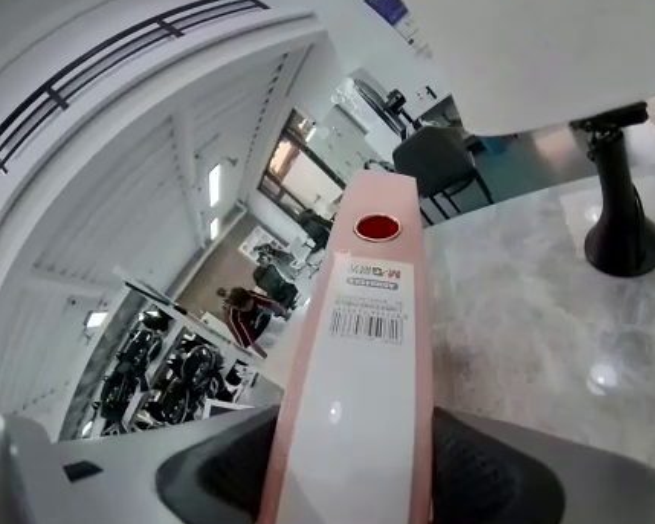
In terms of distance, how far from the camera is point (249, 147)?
463.0 centimetres

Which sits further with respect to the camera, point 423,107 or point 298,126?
point 298,126

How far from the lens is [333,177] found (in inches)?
188.87

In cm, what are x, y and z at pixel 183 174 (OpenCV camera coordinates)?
(-199.9, -124.0, 296.9)

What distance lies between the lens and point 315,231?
522.4 centimetres

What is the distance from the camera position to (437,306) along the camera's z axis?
0.339 m

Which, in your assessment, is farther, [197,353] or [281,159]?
[281,159]

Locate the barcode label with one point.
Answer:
[376,283]

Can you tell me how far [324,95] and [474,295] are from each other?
3806 millimetres

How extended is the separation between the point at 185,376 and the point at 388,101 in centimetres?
285.1

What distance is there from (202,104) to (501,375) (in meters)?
3.283

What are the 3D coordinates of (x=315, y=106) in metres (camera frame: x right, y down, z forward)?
(-0.239, -2.442, 3.356)

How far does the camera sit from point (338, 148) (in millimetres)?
3304

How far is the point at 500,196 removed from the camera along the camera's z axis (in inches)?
60.79

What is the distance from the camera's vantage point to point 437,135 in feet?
3.658

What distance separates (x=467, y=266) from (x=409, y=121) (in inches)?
87.22

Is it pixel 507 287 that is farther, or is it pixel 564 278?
pixel 507 287

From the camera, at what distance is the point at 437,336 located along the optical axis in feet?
0.972
